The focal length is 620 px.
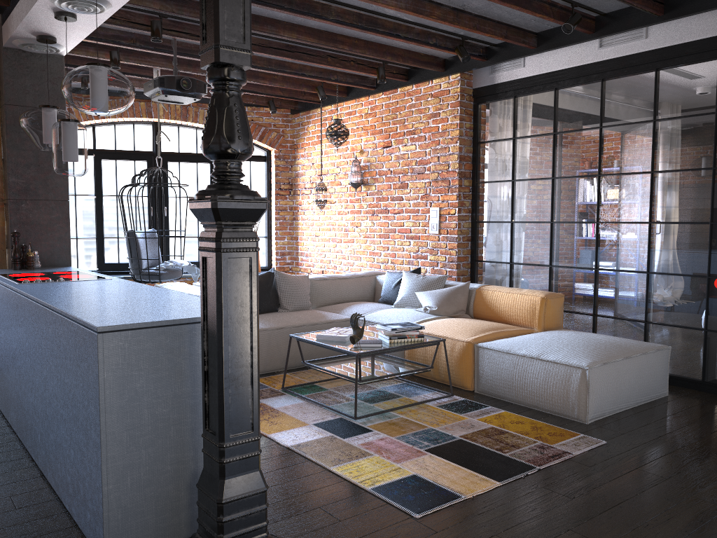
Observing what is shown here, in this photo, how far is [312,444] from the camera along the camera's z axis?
3.31 meters

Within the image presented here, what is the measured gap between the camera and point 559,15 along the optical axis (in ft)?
14.4

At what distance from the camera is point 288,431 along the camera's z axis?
11.5 feet

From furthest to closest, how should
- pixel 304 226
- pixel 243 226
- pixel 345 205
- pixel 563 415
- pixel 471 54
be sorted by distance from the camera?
1. pixel 304 226
2. pixel 345 205
3. pixel 471 54
4. pixel 563 415
5. pixel 243 226

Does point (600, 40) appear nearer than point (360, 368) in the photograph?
No

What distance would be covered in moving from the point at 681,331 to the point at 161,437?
12.5 ft

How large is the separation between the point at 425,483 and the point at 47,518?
1583 mm

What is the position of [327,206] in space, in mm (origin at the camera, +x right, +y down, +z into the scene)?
(-380, -814, 7580)

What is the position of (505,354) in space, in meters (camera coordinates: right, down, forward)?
(0.97, 0.54, 4.13)

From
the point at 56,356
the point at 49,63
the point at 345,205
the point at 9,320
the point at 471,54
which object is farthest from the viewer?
the point at 345,205

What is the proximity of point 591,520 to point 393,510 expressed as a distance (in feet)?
2.61

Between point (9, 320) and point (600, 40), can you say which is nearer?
point (9, 320)

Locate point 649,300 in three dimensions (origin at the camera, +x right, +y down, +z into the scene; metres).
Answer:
(2.19, 0.21, 4.68)

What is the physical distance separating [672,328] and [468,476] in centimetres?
250

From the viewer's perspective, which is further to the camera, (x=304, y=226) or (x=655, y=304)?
(x=304, y=226)

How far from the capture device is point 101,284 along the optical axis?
3.41 m

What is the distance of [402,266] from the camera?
21.5 feet

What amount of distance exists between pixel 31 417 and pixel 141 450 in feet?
3.98

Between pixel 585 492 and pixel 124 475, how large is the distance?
6.33ft

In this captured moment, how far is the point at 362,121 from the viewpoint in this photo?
6.96 metres

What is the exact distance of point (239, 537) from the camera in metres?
2.05

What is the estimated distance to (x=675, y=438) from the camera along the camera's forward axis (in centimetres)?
345

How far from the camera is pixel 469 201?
599 cm
